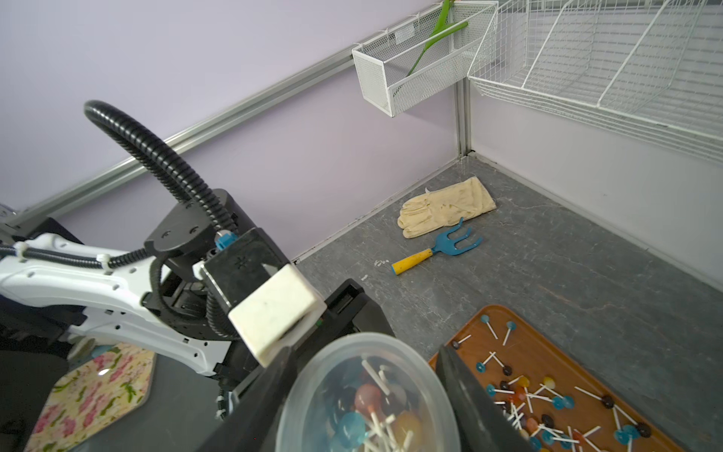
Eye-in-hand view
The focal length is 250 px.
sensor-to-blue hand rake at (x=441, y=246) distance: 0.611 meters
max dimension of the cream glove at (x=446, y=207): 0.250 meters
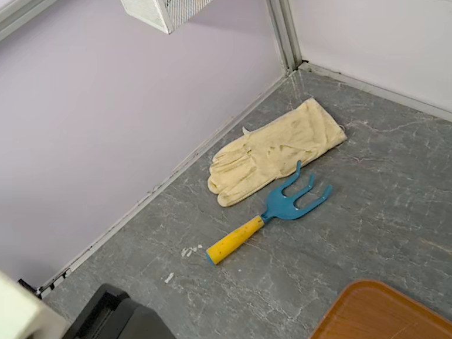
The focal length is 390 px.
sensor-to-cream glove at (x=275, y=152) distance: 0.705 meters
